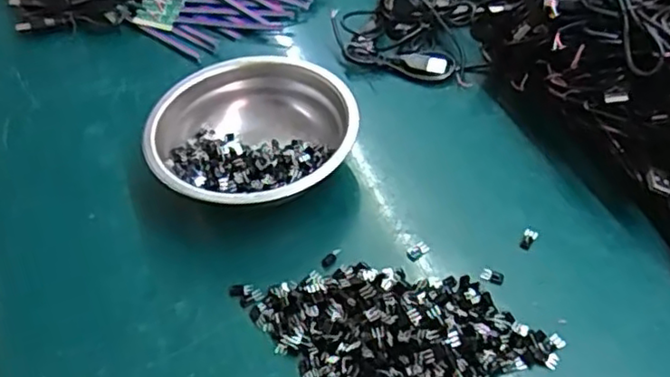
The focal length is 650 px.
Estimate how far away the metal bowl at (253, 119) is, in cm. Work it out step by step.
Endpoints: (143, 129), (359, 129)
Physical size ≈ 13.5 cm
Size in the image = 359 − 143 = 216 px
Depth = focal length × physical size / size in the image = 650 × 13.5 / 216 = 40.6 cm
